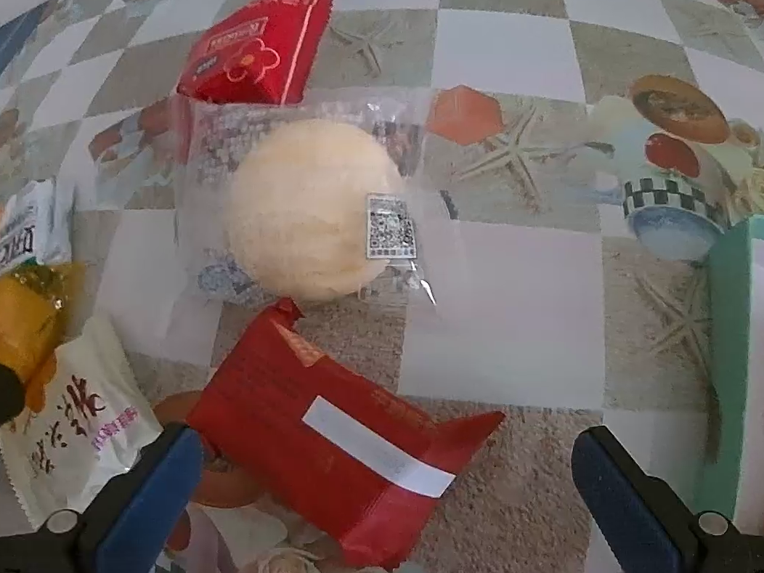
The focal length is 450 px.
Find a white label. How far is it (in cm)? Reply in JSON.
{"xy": [324, 418], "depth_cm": 11.3}
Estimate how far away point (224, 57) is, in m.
0.136
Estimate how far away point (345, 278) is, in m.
0.125
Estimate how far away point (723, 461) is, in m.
0.099
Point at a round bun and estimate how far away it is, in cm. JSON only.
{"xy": [296, 208], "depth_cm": 12.0}
